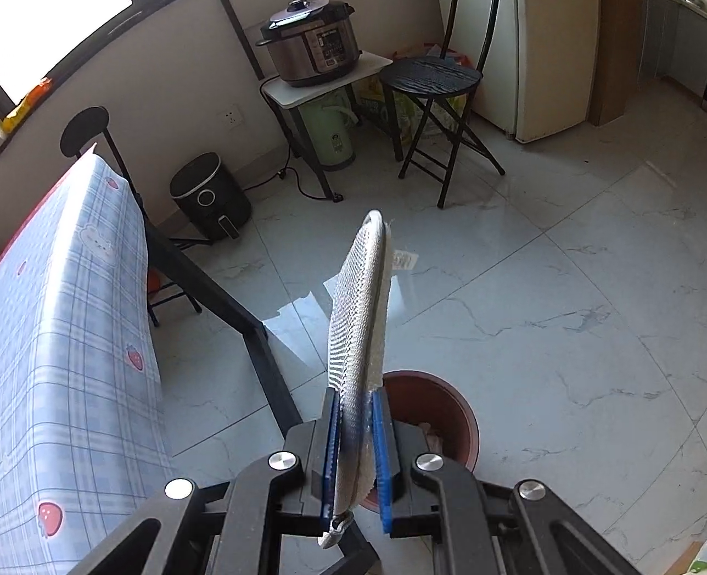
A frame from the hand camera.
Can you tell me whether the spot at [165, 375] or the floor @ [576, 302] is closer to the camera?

the floor @ [576, 302]

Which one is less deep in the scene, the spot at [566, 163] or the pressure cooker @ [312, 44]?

the pressure cooker @ [312, 44]

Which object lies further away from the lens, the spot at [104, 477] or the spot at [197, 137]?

the spot at [197, 137]

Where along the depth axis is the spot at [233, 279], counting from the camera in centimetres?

approximately 115.0 centimeters

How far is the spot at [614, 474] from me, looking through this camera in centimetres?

approximately 54.8 centimeters

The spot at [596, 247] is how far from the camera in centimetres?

approximately 86.8 centimeters

